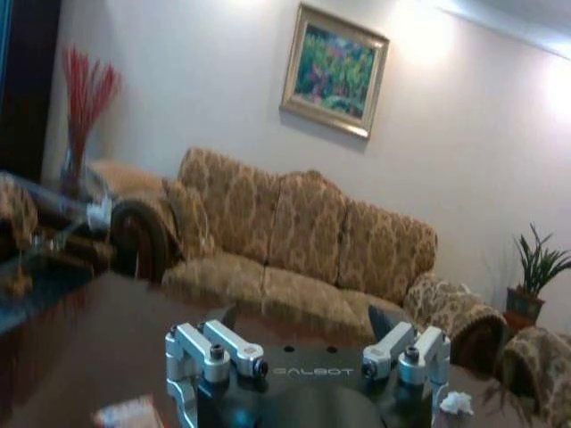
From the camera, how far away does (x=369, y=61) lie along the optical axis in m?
2.405

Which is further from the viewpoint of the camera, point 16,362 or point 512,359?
point 512,359

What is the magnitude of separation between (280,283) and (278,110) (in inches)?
46.52

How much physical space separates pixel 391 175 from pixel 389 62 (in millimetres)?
710

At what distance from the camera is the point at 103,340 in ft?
2.336

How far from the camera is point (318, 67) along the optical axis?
2393 mm

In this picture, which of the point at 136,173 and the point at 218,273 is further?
the point at 136,173

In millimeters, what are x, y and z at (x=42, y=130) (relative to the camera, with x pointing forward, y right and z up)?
(2228, -1929, 496)

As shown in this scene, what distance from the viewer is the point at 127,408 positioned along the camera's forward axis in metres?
0.523

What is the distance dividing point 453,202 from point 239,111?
195.7cm

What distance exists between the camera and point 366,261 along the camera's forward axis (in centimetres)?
216.9

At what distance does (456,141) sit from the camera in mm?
2518

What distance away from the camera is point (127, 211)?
148.2cm

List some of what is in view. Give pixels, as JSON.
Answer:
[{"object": "wrapper", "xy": [130, 413]}]

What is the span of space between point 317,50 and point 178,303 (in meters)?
1.947

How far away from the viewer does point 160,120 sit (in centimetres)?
233.9

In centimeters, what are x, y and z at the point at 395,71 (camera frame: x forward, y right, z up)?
(245.0, 89.2, 91.7)

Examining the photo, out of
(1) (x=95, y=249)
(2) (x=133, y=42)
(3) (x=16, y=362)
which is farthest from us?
(2) (x=133, y=42)
